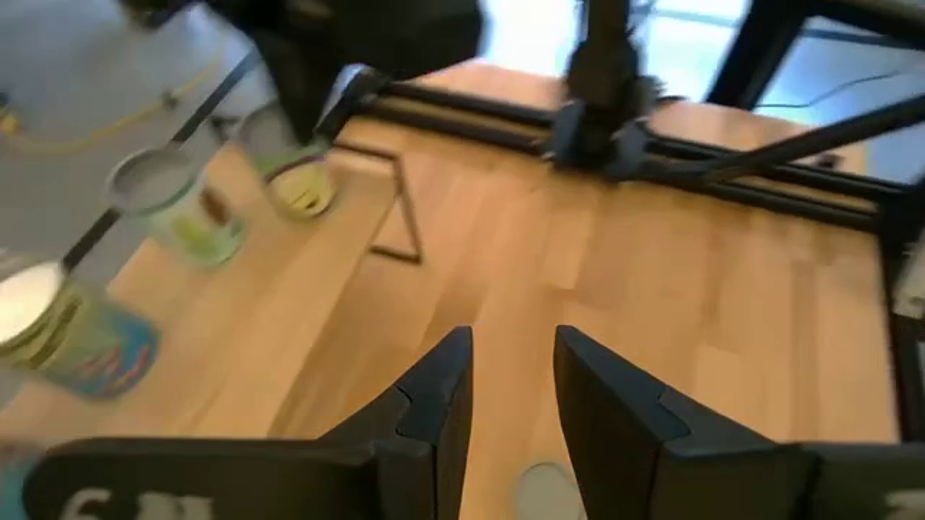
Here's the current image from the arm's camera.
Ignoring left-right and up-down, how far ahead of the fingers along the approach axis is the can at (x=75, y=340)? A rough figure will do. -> approximately 0.16 meters
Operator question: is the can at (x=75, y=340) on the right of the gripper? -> no
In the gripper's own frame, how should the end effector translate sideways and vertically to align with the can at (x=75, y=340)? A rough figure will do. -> left: 0.26 meters / down: 0.09 meters
